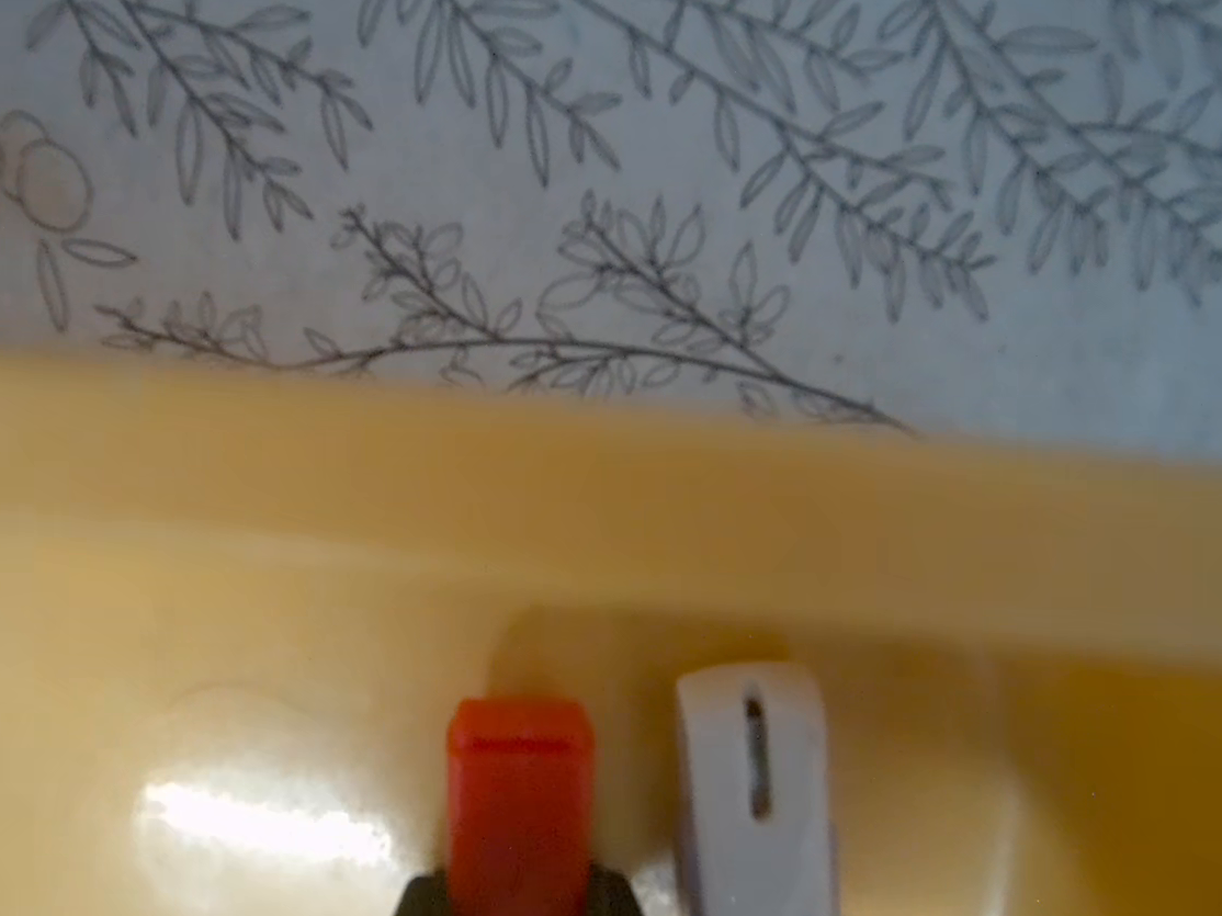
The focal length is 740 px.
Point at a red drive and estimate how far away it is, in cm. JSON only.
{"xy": [515, 743], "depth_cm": 8.4}
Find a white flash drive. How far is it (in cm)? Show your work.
Position in the image: (756, 866)
Edges: (688, 905), (836, 895)
Apparent size = √((836 − 688)² + (905 − 895)²) = 148 px
Physical size ≈ 1.7 cm
Depth = focal length × physical size / apparent size = 740 × 1.7 / 148 = 8.5 cm
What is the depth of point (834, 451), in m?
0.088
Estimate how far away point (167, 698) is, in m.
0.097
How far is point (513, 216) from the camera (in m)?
0.085
